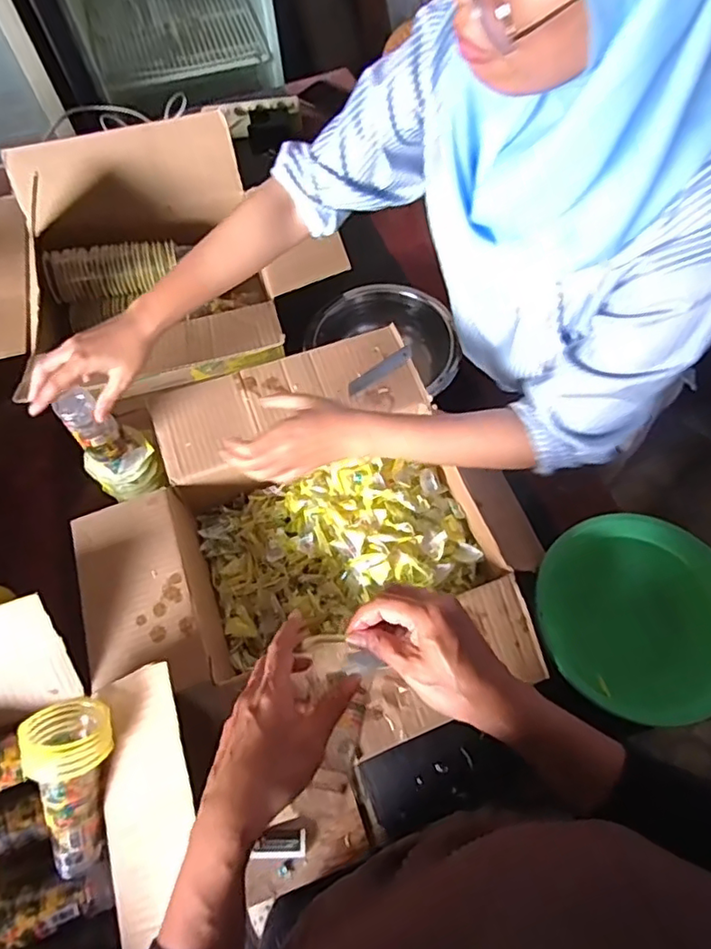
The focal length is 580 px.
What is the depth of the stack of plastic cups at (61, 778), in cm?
53.2
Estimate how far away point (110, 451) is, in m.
0.657
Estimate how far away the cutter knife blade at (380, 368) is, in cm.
75.4
